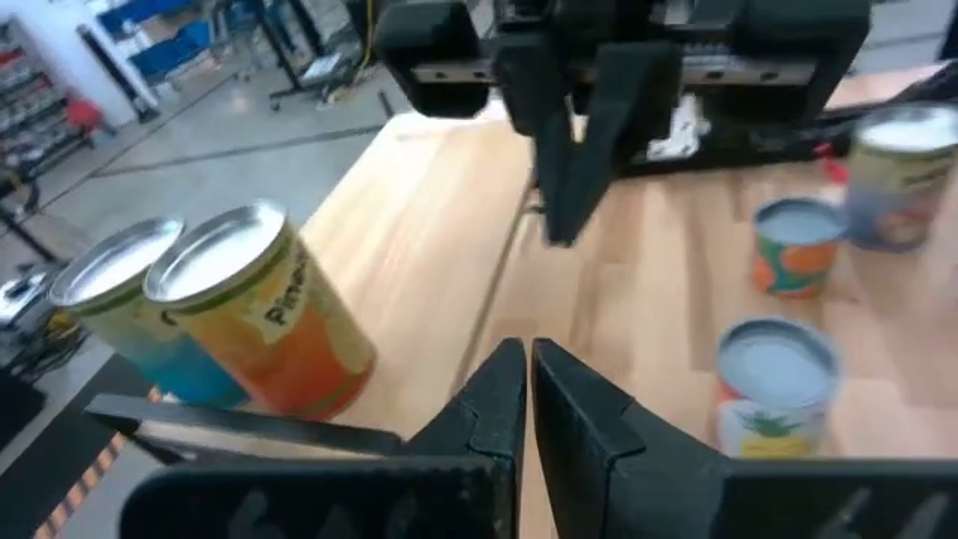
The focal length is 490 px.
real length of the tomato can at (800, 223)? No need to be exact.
approximately 8 centimeters
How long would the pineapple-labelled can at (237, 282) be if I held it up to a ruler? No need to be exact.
approximately 12 centimeters
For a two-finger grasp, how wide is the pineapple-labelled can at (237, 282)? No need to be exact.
approximately 6 centimeters
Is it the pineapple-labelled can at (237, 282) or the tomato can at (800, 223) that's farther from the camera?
the tomato can
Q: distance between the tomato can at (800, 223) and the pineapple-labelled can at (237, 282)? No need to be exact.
approximately 40 centimeters
